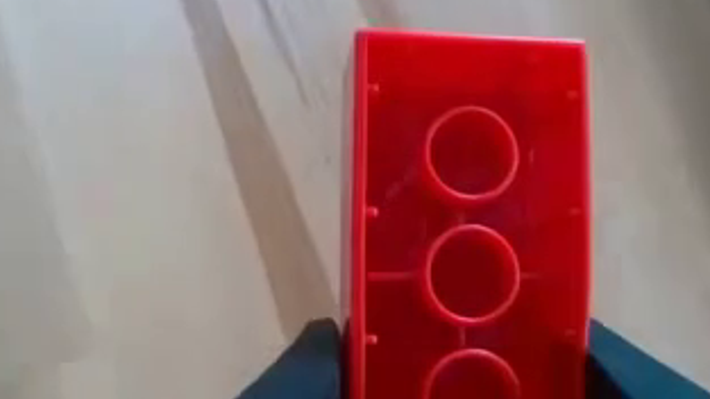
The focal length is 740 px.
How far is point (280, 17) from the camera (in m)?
0.188
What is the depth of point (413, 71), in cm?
9.1
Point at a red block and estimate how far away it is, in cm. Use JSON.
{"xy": [470, 109], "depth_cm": 9.1}
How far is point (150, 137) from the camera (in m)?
0.181
